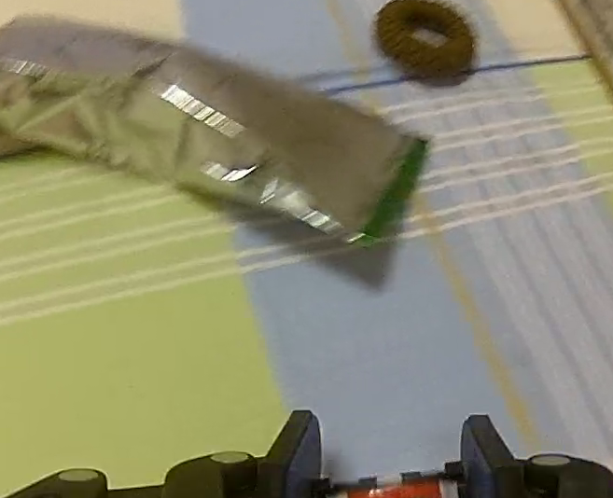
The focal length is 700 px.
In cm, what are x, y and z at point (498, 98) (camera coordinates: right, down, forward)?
(8.2, -6.6, 28.8)

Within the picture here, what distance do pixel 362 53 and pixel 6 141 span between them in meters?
0.156

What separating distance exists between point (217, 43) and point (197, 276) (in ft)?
0.381

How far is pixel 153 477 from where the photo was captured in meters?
0.198

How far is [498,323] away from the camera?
9.08 inches

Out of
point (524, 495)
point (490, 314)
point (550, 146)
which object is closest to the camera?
point (524, 495)

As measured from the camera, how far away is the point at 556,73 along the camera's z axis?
300mm

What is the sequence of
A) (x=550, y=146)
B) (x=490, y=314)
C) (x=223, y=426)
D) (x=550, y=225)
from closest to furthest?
1. (x=223, y=426)
2. (x=490, y=314)
3. (x=550, y=225)
4. (x=550, y=146)

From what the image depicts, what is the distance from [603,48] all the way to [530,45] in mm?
35

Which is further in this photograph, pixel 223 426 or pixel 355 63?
pixel 355 63

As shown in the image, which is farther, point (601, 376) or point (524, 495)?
point (601, 376)

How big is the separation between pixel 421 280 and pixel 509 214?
1.87 inches

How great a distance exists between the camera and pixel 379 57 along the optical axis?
297 millimetres

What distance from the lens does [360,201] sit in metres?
0.218

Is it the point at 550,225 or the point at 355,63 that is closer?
the point at 550,225

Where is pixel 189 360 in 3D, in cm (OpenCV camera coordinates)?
(-3.8, 3.5, 21.9)

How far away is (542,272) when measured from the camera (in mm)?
242

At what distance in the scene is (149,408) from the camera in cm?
21.0

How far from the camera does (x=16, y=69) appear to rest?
0.696 ft

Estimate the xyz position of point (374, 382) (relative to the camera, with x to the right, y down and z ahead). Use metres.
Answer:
(0.021, 0.042, 0.217)

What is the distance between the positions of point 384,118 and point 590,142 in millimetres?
89

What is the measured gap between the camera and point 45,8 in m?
0.306

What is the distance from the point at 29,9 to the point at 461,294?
0.788 feet
